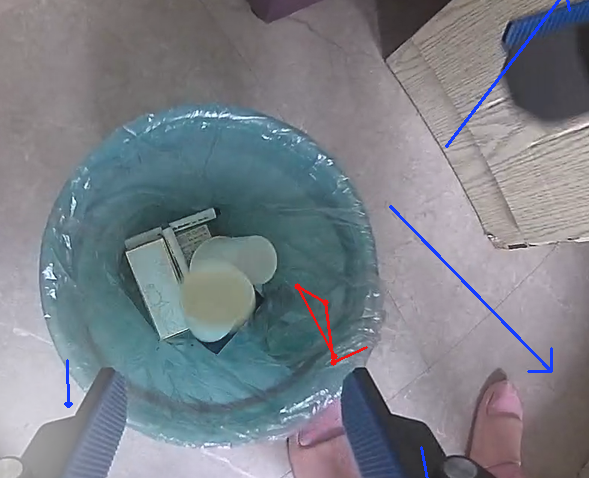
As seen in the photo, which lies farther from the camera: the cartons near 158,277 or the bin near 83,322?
The cartons
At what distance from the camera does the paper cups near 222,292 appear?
439 mm
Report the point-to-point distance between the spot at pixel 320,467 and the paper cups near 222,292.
276 mm
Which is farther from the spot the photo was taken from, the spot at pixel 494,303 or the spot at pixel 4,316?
The spot at pixel 494,303
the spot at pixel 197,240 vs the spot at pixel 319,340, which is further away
The spot at pixel 197,240
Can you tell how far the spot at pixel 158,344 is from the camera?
467 mm
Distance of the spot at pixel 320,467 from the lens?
531 mm
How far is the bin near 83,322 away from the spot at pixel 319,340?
180 mm
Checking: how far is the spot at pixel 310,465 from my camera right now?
538 mm
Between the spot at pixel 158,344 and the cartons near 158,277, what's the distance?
74 mm
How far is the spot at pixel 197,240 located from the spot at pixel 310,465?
319 mm
